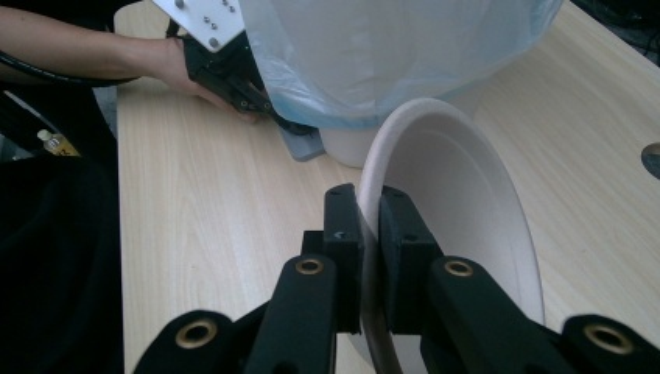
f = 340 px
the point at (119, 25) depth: 20.2 inches
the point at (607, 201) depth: 11.9 inches
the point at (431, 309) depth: 2.8 inches
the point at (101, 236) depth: 15.2 inches
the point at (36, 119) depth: 48.3 inches
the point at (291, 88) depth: 10.1 inches
